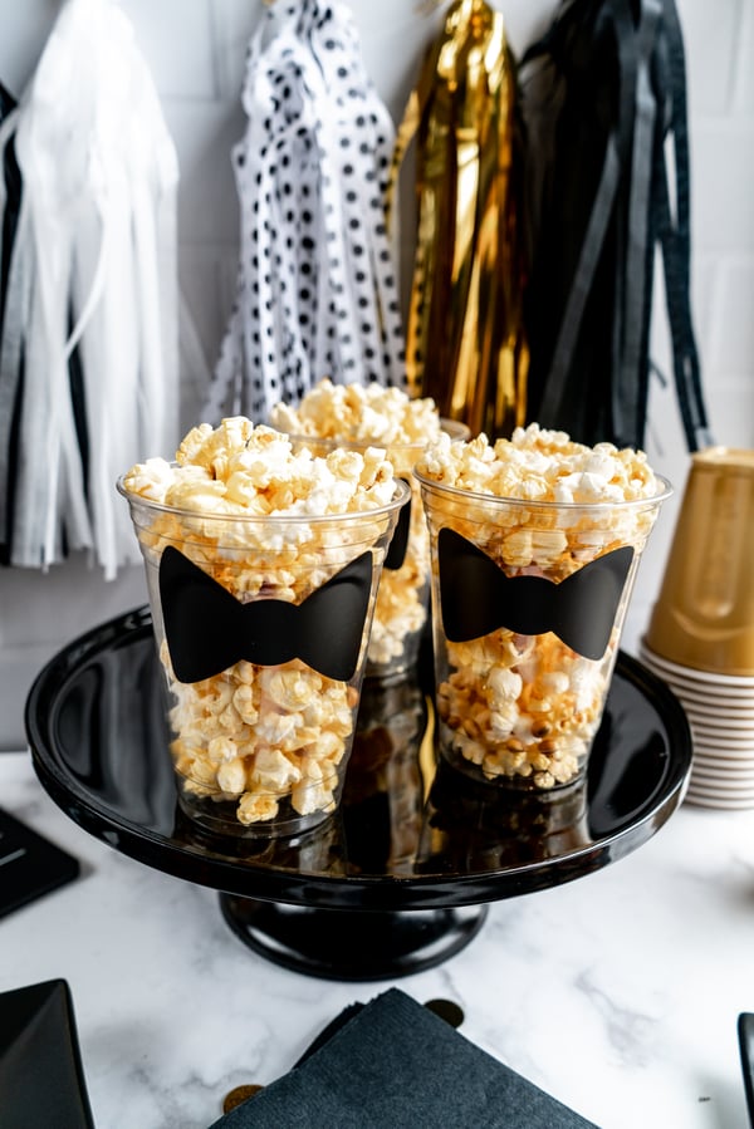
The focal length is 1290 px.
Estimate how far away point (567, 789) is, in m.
0.482
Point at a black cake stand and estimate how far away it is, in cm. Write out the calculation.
Location: (378, 829)
Edge pixels: (42, 779), (645, 839)
Span in the image = √((645 - 42)² + (839 - 779)²) = 606 px
Actual span ≈ 22.4 cm
Depth = focal length × actual span / span in the image = 1290 × 22.4 / 606 = 47.7 cm
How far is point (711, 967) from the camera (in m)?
0.495
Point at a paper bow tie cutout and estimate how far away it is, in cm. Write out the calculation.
Location: (260, 623)
Edge pixels: (162, 618), (363, 623)
Span in the image = √((363 - 162)² + (623 - 618)²) = 201 px
Actual span ≈ 6.6 cm
Depth = focal length × actual span / span in the image = 1290 × 6.6 / 201 = 42.4 cm
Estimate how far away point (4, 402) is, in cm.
62.9
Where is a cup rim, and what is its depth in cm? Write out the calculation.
Location: (267, 518)
Edge pixels: (118, 492), (400, 507)
Span in the image = √((400 - 118)² + (507 - 492)²) = 282 px
Actual span ≈ 9.4 cm
Depth = focal length × actual span / span in the image = 1290 × 9.4 / 282 = 43.0 cm
